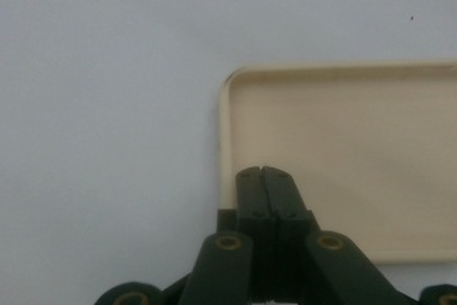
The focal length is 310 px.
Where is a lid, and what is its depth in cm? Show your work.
Location: (399, 139)
Endpoints: (376, 64), (376, 260)
Apparent size = 260 - 64 = 196 px
Actual size ≈ 8.5 cm
Depth = focal length × actual size / apparent size = 310 × 8.5 / 196 = 13.4 cm
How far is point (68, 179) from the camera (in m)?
0.128
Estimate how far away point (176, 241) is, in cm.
12.1
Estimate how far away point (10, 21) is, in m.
0.149
